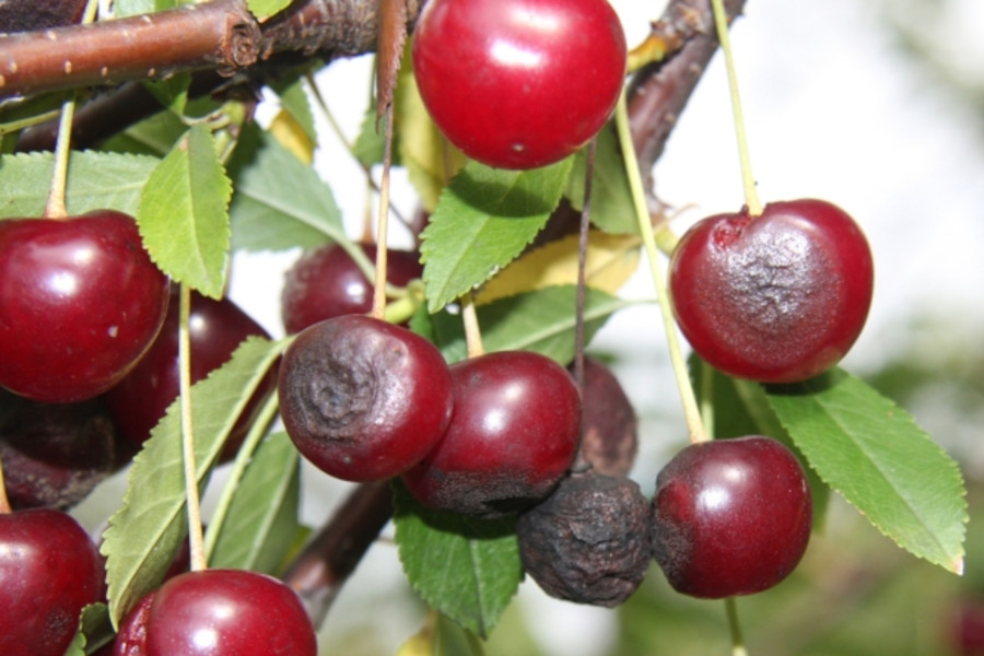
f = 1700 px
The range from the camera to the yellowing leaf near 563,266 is 0.20 metres.
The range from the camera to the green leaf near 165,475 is 0.16 metres.
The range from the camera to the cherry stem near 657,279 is 0.16 metres.
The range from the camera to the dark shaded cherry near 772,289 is 0.16 metres.
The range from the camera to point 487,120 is 0.14 metres.
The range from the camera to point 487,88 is 0.14 metres.
